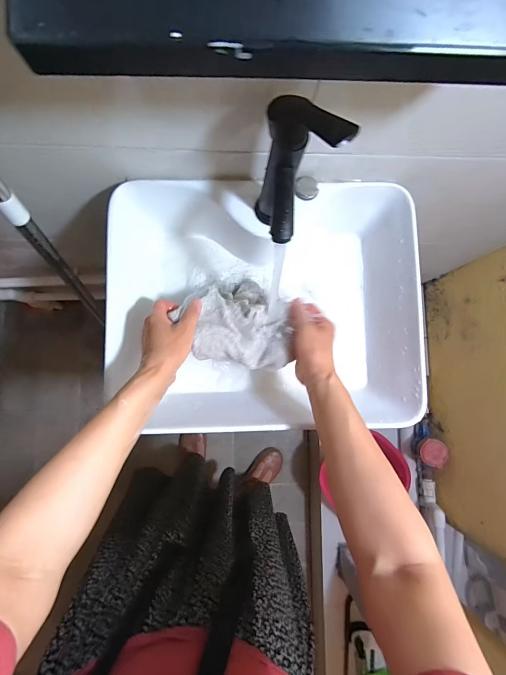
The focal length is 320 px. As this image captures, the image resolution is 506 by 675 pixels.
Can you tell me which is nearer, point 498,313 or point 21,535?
point 21,535

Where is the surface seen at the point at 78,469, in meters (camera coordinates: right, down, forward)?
(-0.172, 0.131, 0.315)

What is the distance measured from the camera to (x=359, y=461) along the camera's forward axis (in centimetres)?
35.6

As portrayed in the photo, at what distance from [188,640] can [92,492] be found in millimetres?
250

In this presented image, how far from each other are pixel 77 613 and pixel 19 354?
3.139 ft

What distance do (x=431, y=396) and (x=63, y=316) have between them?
1319mm

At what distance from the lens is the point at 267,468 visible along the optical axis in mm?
1164

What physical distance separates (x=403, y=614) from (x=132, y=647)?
1.078ft

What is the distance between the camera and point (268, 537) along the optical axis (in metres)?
0.718

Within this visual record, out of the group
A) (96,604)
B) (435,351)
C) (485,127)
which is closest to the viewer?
(96,604)

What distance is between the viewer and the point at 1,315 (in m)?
1.185

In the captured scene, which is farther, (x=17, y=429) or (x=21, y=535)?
(x=17, y=429)

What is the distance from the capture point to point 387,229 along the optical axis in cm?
51.9

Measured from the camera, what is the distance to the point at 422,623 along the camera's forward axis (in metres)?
0.259

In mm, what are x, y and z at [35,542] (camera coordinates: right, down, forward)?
(-188, 177, 275)

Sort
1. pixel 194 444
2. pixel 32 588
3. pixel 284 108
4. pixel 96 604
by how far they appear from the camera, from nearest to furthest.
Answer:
pixel 32 588
pixel 284 108
pixel 96 604
pixel 194 444

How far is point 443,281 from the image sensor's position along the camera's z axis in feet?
3.252

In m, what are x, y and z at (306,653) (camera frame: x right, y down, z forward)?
(0.086, 0.504, 0.508)

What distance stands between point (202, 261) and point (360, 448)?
1.277 feet

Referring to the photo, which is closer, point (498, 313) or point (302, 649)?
point (302, 649)

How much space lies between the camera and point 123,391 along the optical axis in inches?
14.30

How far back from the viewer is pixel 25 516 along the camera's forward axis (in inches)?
10.97

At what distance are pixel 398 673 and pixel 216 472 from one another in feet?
3.319
